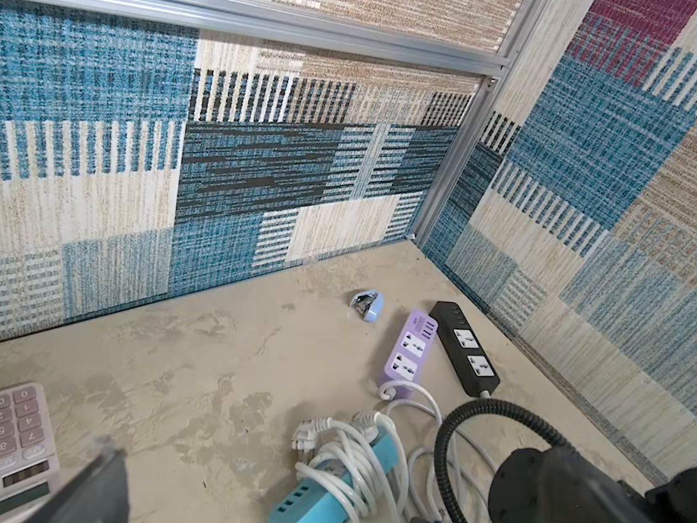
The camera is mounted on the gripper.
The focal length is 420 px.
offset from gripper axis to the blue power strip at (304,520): left 3 cm and down 31 cm
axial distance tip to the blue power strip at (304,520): 17 cm
